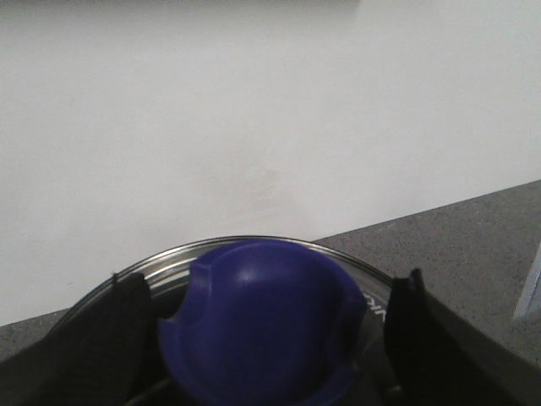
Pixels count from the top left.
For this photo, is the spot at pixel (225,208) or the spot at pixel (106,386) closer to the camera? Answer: spot at pixel (106,386)
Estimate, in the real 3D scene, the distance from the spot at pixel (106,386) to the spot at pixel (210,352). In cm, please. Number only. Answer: 3.5
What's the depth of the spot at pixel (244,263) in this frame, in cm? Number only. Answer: 13.6
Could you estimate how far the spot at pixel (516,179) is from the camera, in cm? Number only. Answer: 56.3
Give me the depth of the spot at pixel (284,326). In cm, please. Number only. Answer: 12.7
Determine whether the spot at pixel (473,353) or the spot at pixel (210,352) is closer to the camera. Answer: spot at pixel (473,353)
